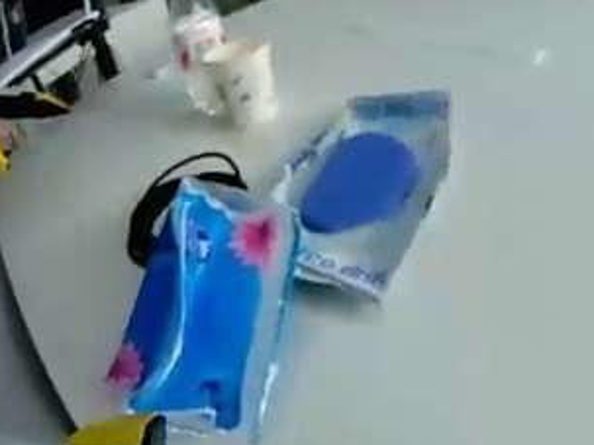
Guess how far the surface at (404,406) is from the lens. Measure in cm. 18.5
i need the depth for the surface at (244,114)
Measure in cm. 42.7
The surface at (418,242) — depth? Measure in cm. 26.1
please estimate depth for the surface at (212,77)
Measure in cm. 40.7
